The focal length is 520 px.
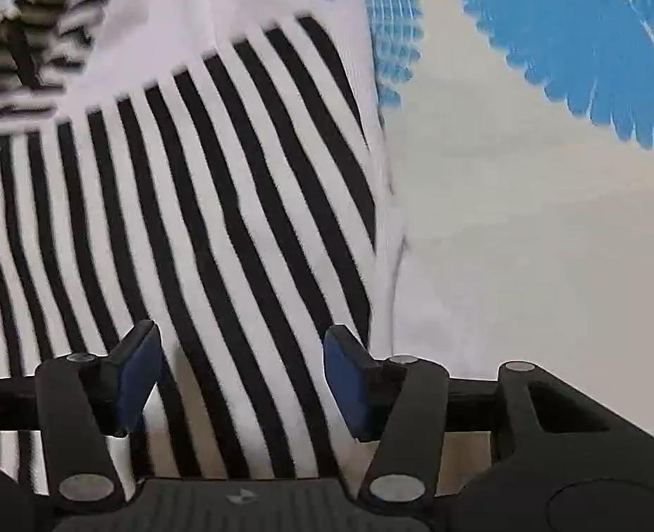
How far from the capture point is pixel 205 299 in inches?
7.95

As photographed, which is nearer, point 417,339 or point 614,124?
point 417,339

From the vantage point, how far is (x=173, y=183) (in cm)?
21.5

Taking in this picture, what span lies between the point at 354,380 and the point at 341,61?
0.151 meters

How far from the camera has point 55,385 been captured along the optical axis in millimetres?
81

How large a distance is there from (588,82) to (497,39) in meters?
0.057

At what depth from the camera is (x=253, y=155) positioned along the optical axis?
0.210 metres

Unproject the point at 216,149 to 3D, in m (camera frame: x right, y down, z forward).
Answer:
(-0.046, -0.049, 0.214)

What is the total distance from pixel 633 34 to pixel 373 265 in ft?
0.793

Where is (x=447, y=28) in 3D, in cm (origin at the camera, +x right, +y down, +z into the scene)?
(7.1, -12.9, 26.8)

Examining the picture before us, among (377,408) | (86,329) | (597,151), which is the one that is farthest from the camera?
(597,151)

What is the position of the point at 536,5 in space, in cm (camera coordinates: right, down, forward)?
(13.5, -15.3, 27.6)

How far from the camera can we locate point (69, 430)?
6.9cm

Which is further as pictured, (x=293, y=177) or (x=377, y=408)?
(x=293, y=177)

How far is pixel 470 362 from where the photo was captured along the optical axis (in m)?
0.205

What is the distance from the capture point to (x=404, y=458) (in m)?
0.070

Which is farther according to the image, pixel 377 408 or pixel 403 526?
pixel 377 408

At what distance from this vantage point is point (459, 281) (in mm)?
217

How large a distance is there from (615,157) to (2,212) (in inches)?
12.05

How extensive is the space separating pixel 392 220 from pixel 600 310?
10.5 centimetres

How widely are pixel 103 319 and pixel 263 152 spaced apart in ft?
0.312

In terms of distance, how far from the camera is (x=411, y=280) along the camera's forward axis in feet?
0.695

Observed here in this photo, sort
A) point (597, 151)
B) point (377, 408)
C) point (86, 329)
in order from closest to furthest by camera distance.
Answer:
point (377, 408) < point (86, 329) < point (597, 151)
